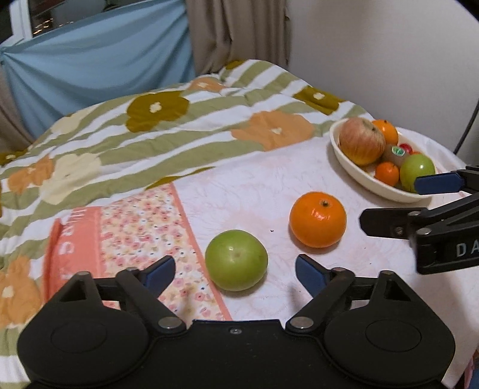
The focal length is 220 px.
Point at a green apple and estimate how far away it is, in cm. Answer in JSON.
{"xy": [236, 259], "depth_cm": 16.6}
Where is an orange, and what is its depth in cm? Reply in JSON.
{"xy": [317, 219], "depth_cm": 19.3}
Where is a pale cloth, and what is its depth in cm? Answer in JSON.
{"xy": [254, 194], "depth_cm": 26.9}
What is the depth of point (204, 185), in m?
0.28
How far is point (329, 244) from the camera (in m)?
0.20
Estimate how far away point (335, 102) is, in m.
0.79
